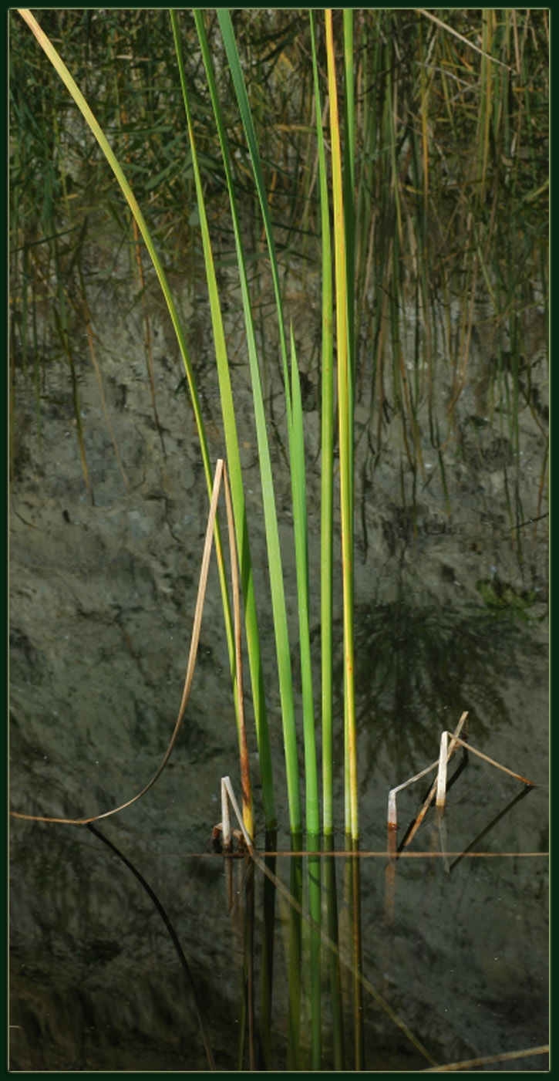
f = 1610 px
What's the z-distance of the curved grass blade at (265, 478) from the camera?
Answer:
about 7.6 feet
